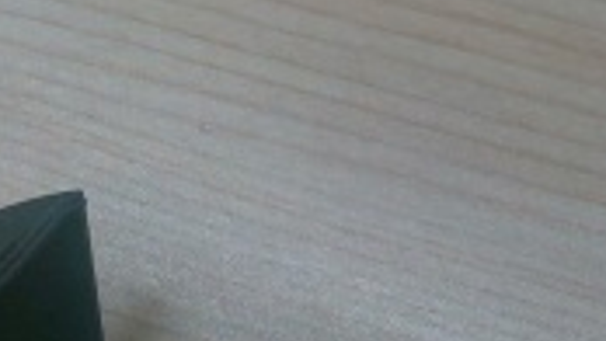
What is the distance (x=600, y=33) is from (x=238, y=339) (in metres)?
0.072

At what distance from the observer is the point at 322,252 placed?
10.5 centimetres

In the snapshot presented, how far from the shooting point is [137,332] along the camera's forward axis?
0.338 feet

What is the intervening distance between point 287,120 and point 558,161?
0.132 ft

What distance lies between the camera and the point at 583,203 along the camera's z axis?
10.3cm

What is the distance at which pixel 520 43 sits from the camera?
115 millimetres

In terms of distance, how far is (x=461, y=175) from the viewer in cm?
10.7

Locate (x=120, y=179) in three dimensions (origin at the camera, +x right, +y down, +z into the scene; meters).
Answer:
(-0.026, 0.001, 0.113)

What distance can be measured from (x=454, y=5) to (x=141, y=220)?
2.30 inches

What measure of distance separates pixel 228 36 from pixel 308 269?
41 mm

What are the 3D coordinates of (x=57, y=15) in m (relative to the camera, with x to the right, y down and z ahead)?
(-0.039, -0.025, 0.128)

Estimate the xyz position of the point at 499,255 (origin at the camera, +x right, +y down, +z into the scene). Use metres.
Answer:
(0.027, 0.012, 0.101)

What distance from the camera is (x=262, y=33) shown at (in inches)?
4.79

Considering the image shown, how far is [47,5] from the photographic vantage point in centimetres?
12.9

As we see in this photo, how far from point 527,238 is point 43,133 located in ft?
0.238

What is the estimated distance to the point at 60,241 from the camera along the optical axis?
77 millimetres

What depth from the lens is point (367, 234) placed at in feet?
0.344

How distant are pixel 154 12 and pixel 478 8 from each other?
5.2cm
